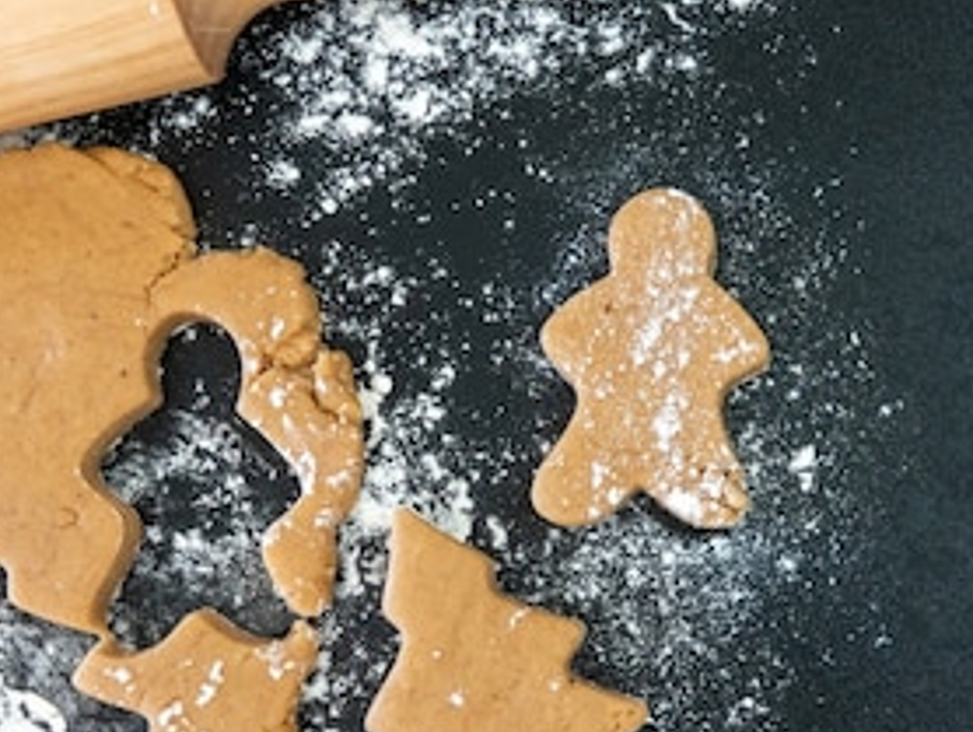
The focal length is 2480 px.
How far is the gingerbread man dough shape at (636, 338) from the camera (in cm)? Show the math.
Opposite edges: (687, 192), (668, 515)
Real span ≈ 7.8 cm
Apparent span = sqrt((687 - 668)^2 + (515 - 192)^2) = 324 px
Distance from the camera = focal length * real span / apparent span = 2480 * 7.8 / 324 = 59.7 cm
